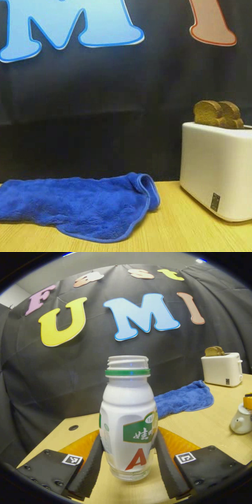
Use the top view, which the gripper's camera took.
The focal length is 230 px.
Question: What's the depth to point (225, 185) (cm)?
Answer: 31.9 centimeters.

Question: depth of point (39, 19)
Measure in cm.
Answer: 51.4 centimeters.

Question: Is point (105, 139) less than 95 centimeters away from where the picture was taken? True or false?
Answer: True.

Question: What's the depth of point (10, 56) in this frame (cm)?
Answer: 51.5 centimeters.

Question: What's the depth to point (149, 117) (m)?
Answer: 0.556 meters.

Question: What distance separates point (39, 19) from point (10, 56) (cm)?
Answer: 14.6 centimeters.

